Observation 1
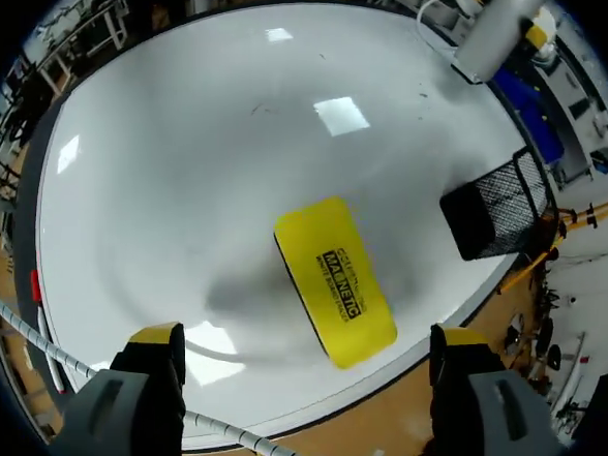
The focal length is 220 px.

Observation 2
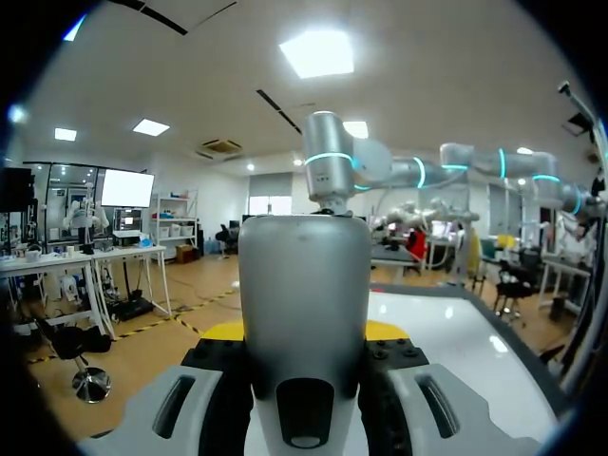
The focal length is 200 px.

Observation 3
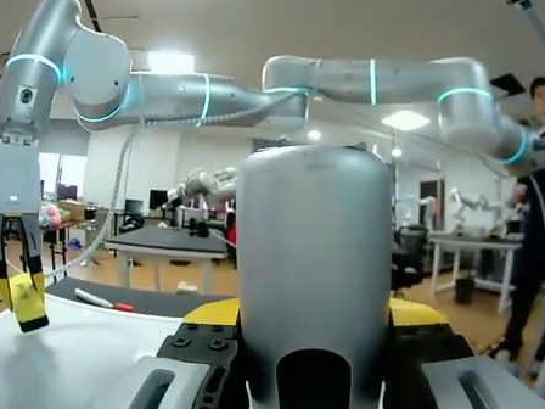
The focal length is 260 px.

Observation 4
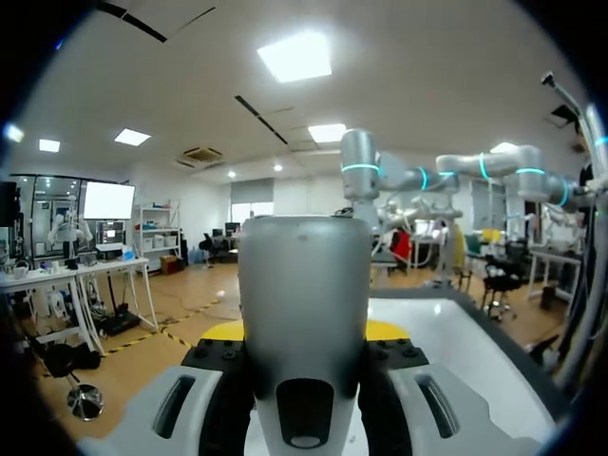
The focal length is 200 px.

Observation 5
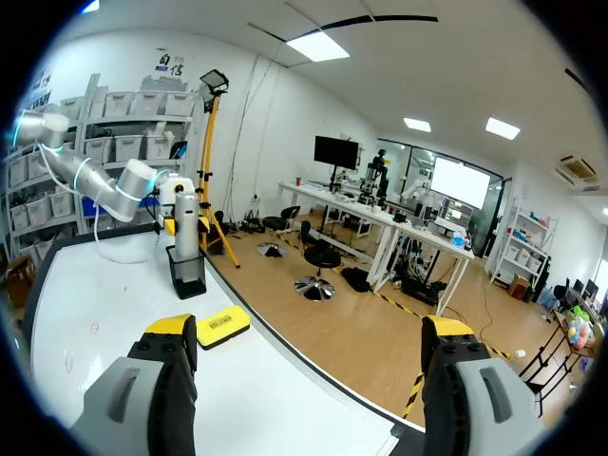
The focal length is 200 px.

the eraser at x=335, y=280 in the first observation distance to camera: 13.2 centimetres.
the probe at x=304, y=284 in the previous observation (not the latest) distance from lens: 6.8 centimetres.
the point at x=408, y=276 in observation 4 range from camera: 359.8 centimetres.
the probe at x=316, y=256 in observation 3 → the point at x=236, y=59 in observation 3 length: 305.9 centimetres.
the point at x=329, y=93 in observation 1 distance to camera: 19.7 centimetres.
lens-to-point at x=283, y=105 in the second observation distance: 234.9 centimetres.
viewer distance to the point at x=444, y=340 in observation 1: 7.8 centimetres.
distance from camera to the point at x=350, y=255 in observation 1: 13.6 centimetres.
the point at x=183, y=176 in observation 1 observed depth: 16.0 centimetres.
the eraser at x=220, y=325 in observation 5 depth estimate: 30.2 centimetres.
